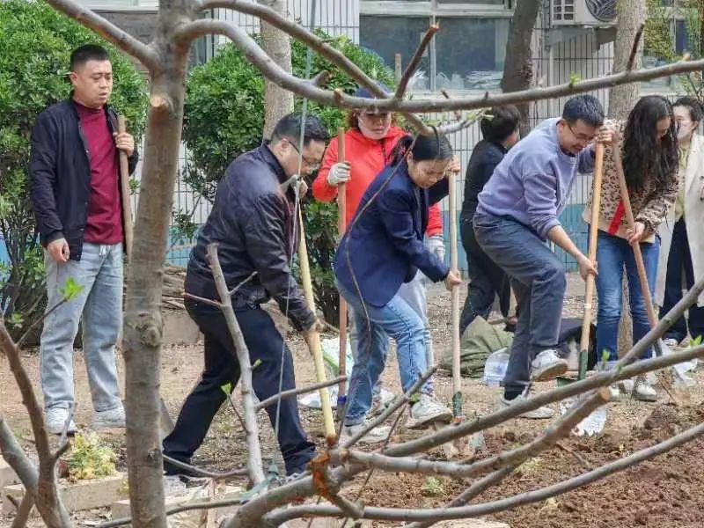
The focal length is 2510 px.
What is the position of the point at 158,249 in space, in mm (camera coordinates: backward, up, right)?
(-3641, 21, -280)

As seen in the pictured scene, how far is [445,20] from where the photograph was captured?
96.3 ft

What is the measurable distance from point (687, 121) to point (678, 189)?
1.16m

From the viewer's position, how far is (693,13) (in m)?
26.0

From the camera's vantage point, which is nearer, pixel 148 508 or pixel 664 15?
pixel 148 508

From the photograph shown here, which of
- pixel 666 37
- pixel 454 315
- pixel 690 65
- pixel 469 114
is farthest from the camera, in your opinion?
pixel 666 37

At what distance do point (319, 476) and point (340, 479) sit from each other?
0.04m

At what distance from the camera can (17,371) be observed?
143 inches

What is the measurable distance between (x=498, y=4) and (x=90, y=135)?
1723 centimetres

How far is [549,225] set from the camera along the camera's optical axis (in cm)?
1345

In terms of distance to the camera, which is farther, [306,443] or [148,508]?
[306,443]

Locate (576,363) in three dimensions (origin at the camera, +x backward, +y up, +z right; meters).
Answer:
(-16.66, -0.66, 1.49)

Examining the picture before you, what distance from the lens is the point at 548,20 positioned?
29.3 metres

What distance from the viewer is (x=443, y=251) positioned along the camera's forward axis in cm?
1532

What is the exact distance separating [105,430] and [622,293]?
477 centimetres

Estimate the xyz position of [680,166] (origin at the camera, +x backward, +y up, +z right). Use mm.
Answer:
(-18469, 715, 2415)

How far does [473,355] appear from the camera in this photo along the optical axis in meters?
17.2

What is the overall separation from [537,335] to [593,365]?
290 centimetres

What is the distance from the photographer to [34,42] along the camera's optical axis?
17125 mm

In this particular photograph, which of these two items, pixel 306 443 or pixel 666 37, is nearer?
pixel 306 443

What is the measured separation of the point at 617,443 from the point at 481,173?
5.46m

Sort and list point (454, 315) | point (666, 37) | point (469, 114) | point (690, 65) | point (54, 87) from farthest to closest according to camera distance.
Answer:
point (666, 37) > point (54, 87) > point (454, 315) > point (469, 114) > point (690, 65)

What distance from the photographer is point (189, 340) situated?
63.4 feet
